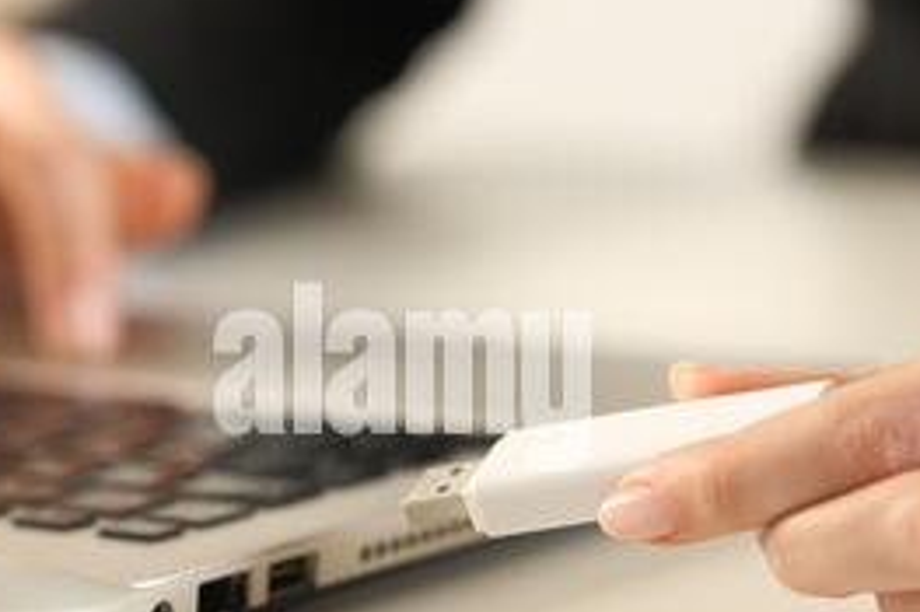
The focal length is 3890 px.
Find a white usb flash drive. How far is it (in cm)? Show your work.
Position in the image: (578, 463)
Edge pixels: (411, 519), (830, 382)
Size in the image = √((830 - 411)² + (519 - 382)²) = 441 px
Physical size ≈ 6.5 cm
Depth = focal length · physical size / size in the image = 3890 · 6.5 / 441 = 57.3 cm
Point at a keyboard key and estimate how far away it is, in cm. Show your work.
Position in the image: (250, 487)
Edge pixels: (180, 487), (320, 491)
Size in the image = √((320 - 180)² + (491 - 487)²) = 140 px
Physical size ≈ 2.3 cm
Depth = focal length · physical size / size in the image = 3890 · 2.3 / 140 = 63.9 cm
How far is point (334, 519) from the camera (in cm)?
61.7
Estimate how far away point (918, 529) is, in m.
0.56
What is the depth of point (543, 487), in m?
0.57
